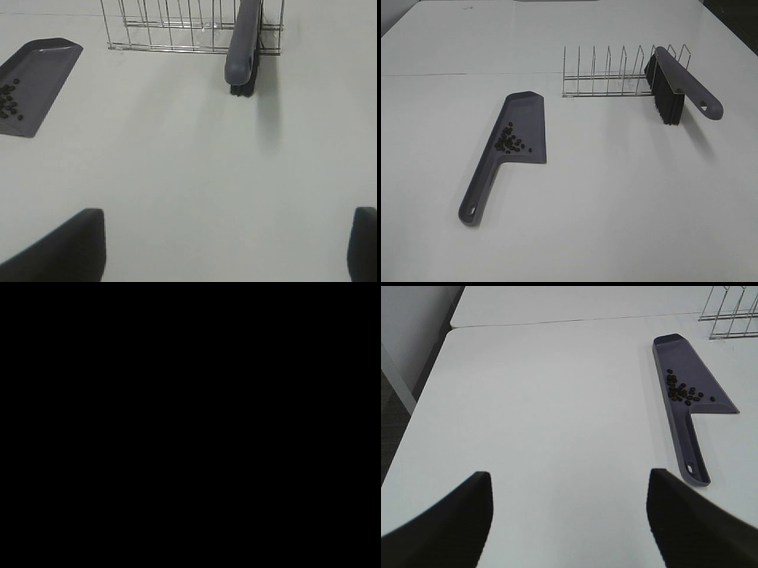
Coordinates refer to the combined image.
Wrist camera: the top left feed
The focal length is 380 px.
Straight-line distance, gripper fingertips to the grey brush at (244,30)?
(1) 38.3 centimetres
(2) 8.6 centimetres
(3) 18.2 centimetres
1
